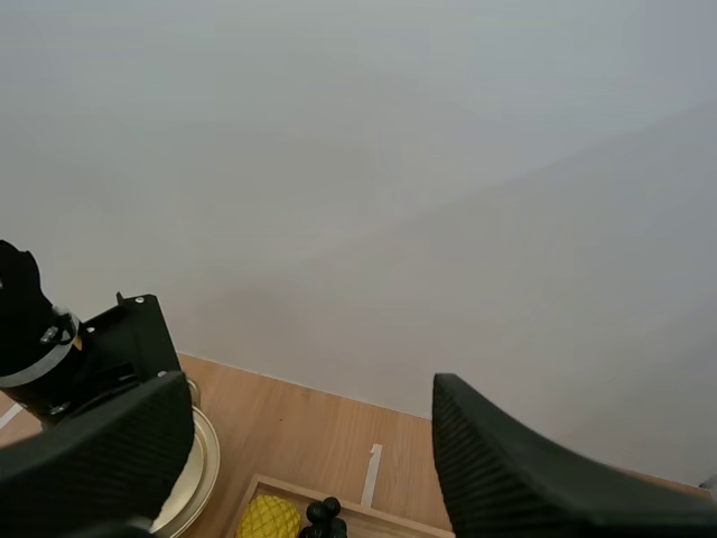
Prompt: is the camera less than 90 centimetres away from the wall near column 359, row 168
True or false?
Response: True.

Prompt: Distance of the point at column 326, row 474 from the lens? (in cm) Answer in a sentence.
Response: Seen from the camera, the point at column 326, row 474 lies at a depth of 51.6 centimetres.

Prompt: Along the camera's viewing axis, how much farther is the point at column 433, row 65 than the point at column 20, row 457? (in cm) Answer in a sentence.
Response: The distance from the camera to the point at column 433, row 65 exceeds that to the point at column 20, row 457 by 26.7 centimetres.

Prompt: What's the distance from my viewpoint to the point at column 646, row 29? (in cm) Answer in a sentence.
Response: The depth of the point at column 646, row 29 is 29.1 centimetres.

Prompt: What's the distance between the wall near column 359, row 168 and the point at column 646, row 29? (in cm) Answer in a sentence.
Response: Going straight from the wall near column 359, row 168 to the point at column 646, row 29 covers 23.3 centimetres.

